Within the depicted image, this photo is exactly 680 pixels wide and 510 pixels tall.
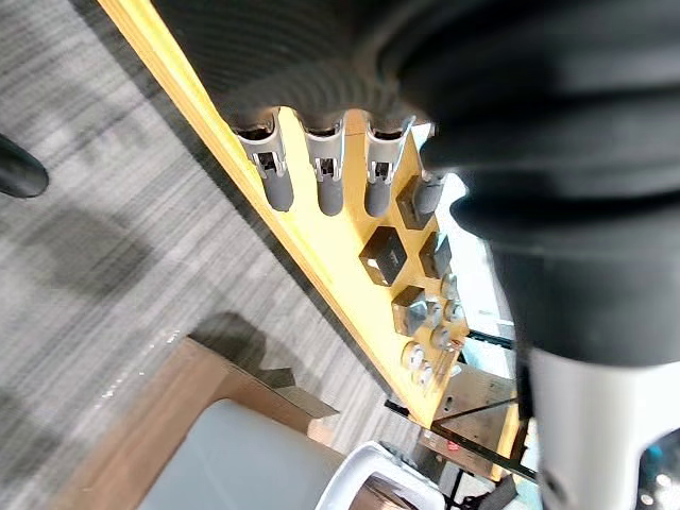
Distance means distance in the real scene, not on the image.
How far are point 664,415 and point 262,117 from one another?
0.111m

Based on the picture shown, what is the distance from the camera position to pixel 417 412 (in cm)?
109.3

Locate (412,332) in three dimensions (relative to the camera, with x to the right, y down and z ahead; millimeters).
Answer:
(168, 183, 878)

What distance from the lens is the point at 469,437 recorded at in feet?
4.846

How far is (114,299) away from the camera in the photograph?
54.3 cm

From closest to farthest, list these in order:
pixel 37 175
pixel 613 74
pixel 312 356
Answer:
1. pixel 613 74
2. pixel 37 175
3. pixel 312 356

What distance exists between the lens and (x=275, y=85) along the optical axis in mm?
73

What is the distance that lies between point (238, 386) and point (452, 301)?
0.824 metres

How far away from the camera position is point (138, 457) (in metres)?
0.504

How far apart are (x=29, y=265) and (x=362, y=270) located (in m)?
0.566

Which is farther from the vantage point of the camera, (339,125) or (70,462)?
(70,462)

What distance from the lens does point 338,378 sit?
3.509 feet

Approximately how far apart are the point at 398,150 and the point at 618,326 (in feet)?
0.344

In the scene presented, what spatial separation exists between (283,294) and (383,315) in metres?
0.264

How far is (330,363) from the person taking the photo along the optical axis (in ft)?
3.361

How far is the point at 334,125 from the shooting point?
0.115 metres

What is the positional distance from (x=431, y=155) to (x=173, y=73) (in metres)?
0.463

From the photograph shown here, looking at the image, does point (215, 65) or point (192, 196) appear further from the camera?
point (192, 196)

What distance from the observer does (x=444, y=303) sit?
1126 mm

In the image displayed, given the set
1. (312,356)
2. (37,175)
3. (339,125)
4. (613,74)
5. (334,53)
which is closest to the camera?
(613,74)

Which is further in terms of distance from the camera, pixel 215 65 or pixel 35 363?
pixel 35 363

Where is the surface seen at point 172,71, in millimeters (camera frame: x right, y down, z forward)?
(-221, -238, 395)

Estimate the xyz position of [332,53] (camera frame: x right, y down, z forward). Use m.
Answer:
(-0.004, -0.040, 0.061)
